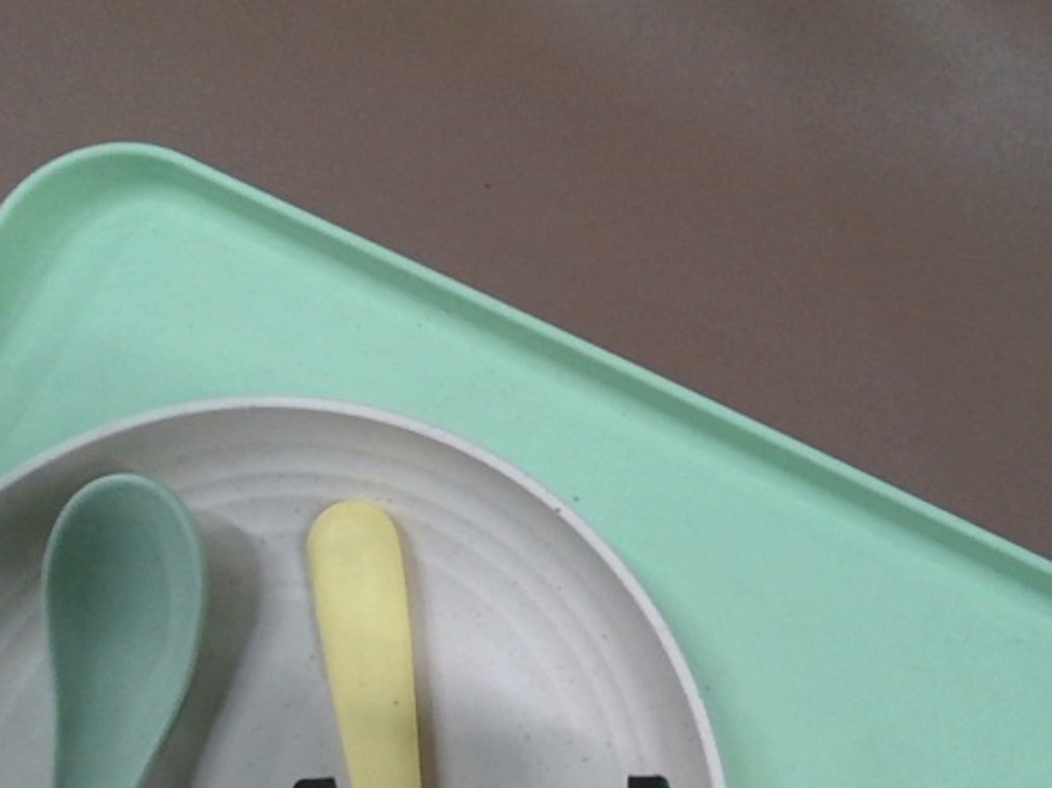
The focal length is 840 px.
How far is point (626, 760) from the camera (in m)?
0.19
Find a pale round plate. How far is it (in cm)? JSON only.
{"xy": [555, 683], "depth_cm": 19.6}
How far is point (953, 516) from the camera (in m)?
0.21
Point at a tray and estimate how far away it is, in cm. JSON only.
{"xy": [962, 728], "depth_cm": 20.2}
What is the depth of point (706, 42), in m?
0.23
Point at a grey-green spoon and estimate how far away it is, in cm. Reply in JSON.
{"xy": [126, 559], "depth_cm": 18.0}
